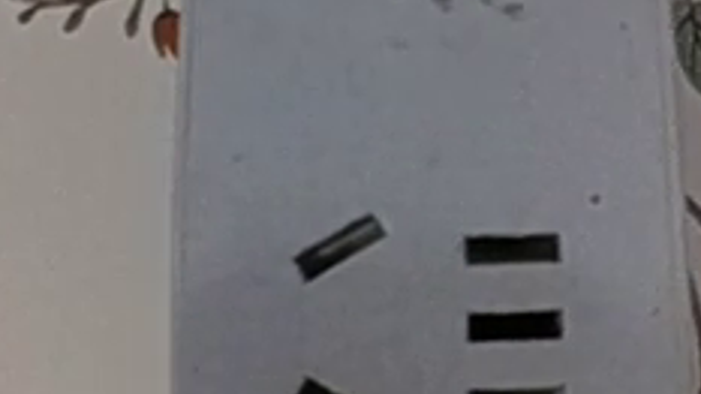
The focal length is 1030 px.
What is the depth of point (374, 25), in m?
0.089
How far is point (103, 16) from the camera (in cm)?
11.9
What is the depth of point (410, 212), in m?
0.084
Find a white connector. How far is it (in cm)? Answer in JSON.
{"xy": [437, 353], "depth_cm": 8.1}
